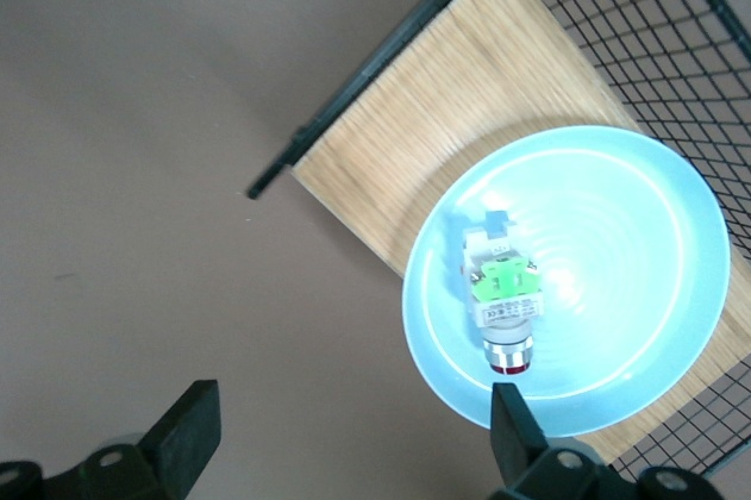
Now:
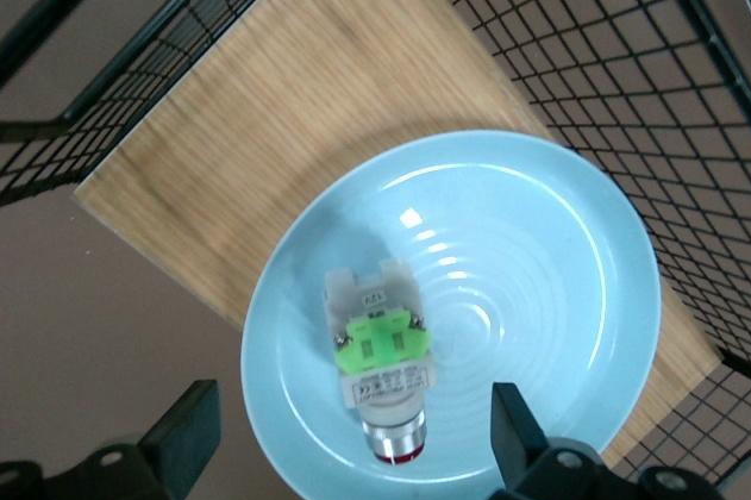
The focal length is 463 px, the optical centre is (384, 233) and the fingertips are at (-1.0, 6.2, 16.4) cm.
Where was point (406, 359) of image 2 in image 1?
[523, 293]
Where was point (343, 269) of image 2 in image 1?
[477, 227]
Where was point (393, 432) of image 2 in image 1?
[507, 349]
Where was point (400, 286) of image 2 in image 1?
[519, 241]
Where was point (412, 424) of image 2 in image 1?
[522, 345]
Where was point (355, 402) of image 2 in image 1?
[484, 323]
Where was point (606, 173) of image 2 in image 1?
[686, 158]
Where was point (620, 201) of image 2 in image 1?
[697, 181]
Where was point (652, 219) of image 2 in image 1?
[724, 195]
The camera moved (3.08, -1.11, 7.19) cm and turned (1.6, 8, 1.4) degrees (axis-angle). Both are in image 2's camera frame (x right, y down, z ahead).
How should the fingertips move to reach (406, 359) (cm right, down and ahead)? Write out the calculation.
Match in image 1: (523, 293)
Lens distortion: small
With the camera's turn undone = (523, 293) rotated by (-1.6, -8, -1.4) degrees = (457, 302)
Parallax in y = 302 - 359 = -57 px
Pixels from centre = 302 - 233 = 69 px
Depth = (focal length * move down - pixels from centre * move ahead) / parallax = (463 * (-1.11) - 69 * 7.19) / (-57) = (-513.93 - 496.11) / (-57) = -1010.04 / (-57) = 17.7 cm
Right of the camera = (x - centre x) * depth / focal length = (406 - 384) * 17.7 / 463 = 0.8 cm
Down from the camera = (y - centre y) * depth / focal length = (359 - 233) * 17.7 / 463 = 4.8 cm
From the fingertips = (right, down, depth) - fingertips = (0.8, 4.8, 17.7) - (-1.0, 6.2, 16.4) = (1.8, -1.4, 1.3) cm
Would the fingertips close on that exact spot? maybe
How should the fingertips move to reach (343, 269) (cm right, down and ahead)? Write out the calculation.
Match in image 1: (477, 227)
Lens distortion: small
With the camera's turn undone = (477, 227) rotated by (-1.6, -8, -1.4) degrees = (411, 238)
Parallax in x = 411 - 343 = 68 px
Pixels from centre = 411 - 384 = 27 px
Depth = (focal length * move right - pixels from centre * move ahead) / parallax = (463 * 3.08 - 27 * 7.19) / 68 = (1426.04 - 194.13) / 68 = 1231.91 / 68 = 18.1 cm
Right of the camera = (x - centre x) * depth / focal length = (343 - 384) * 18.1 / 463 = -1.6 cm
Down from the camera = (y - centre y) * depth / focal length = (269 - 233) * 18.1 / 463 = 1.4 cm
From the fingertips = (right, down, depth) - fingertips = (-1.6, 1.4, 18.1) - (-1.0, 6.2, 16.4) = (-0.6, -4.8, 1.7) cm
Would the fingertips close on that exact spot? no
